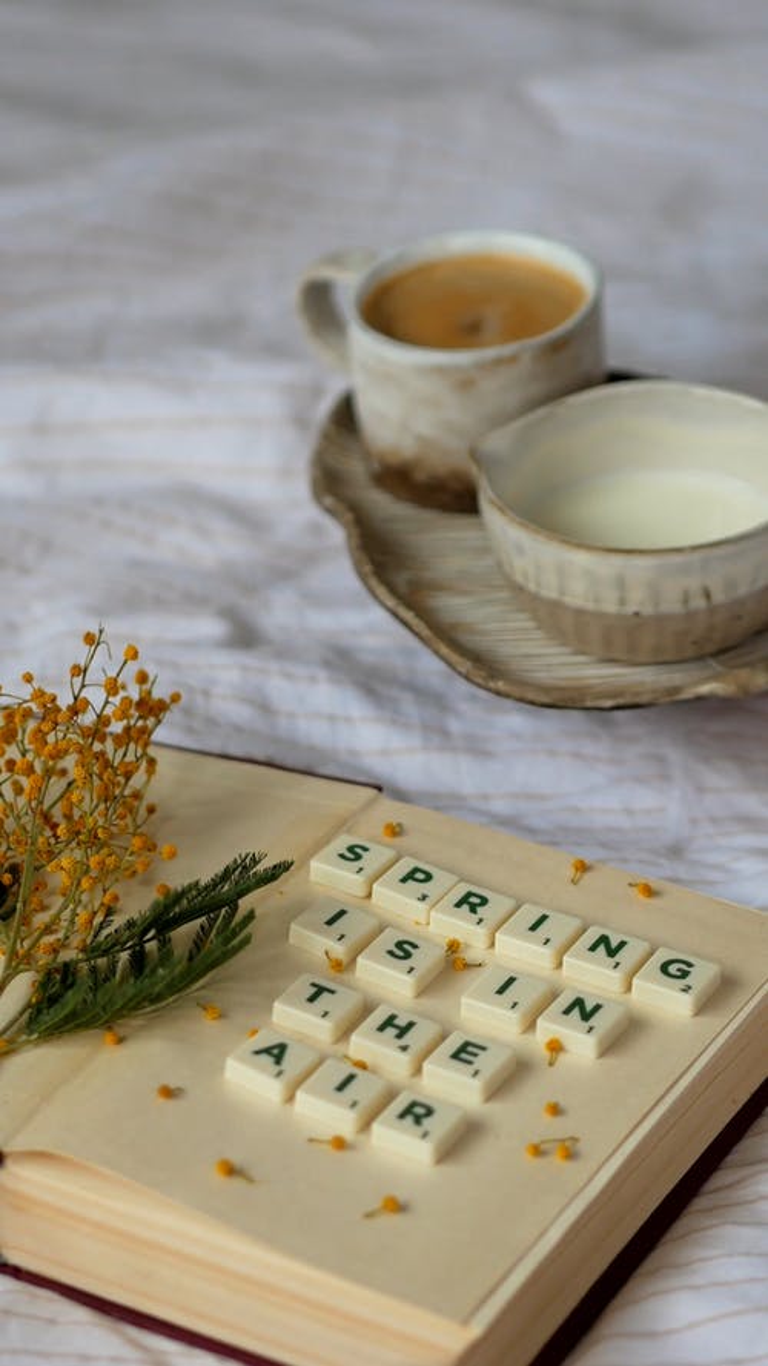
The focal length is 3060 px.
Set the gripper width for the ceramic mug: how wide is it in centimeters? Digits only.
Answer:
8.7
Before I pick it up, is the green fern-like leaf at column 151, row 954 wider than 1 centimeter? Return a boolean.
Answer:
True
How wide do my fingers need to spread to hold the scrabble tile at column 504, row 1001 in centimeters? Digits only.
Answer:
2.0
Jaw opening for the letter i tile at column 341, row 1096 in centimeters? Digits only.
Answer:
1.9
